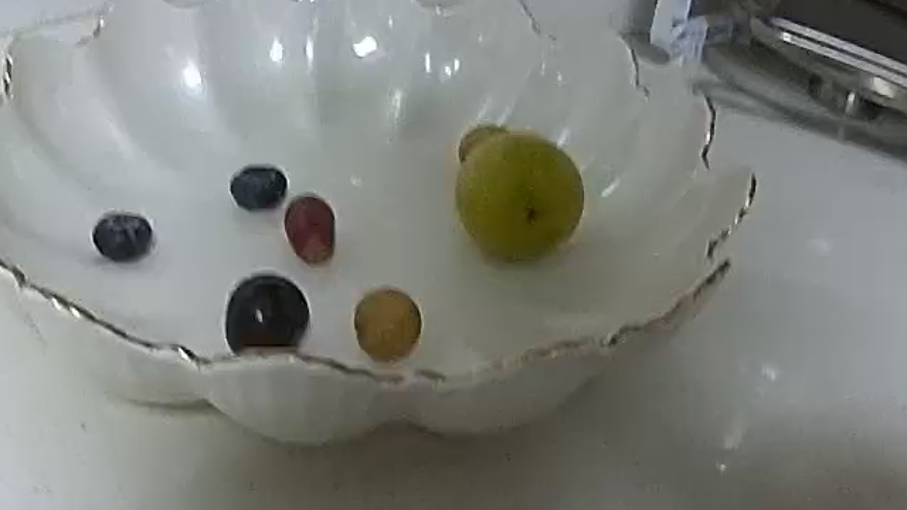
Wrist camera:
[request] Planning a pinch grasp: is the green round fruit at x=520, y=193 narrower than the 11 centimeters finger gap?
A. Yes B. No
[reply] A. Yes
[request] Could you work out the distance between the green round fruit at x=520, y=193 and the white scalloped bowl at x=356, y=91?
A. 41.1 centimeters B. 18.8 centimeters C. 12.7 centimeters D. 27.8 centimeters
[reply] C. 12.7 centimeters
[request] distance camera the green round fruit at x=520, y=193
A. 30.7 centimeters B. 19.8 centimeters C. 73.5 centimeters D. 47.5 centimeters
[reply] A. 30.7 centimeters
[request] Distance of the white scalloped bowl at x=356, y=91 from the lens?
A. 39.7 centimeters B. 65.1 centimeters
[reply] A. 39.7 centimeters
